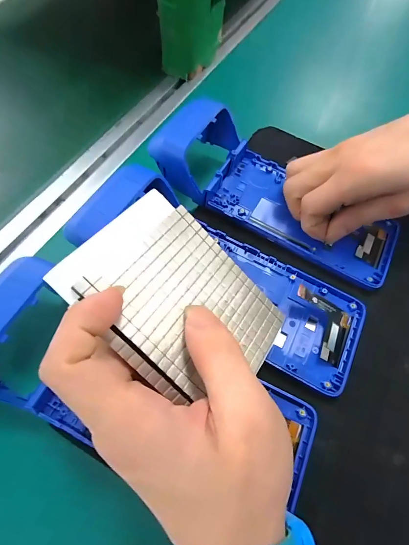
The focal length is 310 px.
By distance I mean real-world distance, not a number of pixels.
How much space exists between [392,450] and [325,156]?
0.22m

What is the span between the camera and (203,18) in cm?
37.3

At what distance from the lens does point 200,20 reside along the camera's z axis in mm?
374

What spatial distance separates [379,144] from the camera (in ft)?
0.72

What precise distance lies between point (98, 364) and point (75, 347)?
0.43 inches

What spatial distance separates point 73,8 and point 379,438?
74.9cm

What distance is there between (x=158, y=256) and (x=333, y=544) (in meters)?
0.20

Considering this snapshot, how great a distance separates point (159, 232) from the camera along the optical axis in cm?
17.4

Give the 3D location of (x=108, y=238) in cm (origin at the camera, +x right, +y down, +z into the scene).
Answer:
(-4.9, -1.8, 15.9)

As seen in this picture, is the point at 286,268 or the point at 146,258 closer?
the point at 146,258

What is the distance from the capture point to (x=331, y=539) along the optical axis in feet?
0.60

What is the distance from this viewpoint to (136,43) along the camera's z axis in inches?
24.09

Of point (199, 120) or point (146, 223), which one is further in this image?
point (199, 120)

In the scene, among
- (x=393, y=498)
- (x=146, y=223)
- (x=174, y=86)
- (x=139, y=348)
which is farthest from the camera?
(x=174, y=86)

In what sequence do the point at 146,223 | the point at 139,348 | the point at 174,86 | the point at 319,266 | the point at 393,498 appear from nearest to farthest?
the point at 139,348
the point at 146,223
the point at 393,498
the point at 319,266
the point at 174,86

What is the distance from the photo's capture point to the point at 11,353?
21.3 centimetres

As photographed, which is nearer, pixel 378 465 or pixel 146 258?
pixel 146 258

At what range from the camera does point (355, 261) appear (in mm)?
266

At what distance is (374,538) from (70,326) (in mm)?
215

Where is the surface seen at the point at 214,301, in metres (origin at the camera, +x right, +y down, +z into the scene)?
(0.005, 0.016, 0.180)

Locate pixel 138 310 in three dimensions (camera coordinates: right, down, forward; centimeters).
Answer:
(-3.3, 1.9, 15.5)

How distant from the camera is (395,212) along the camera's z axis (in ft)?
0.77

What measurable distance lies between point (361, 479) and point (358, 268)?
0.15 meters
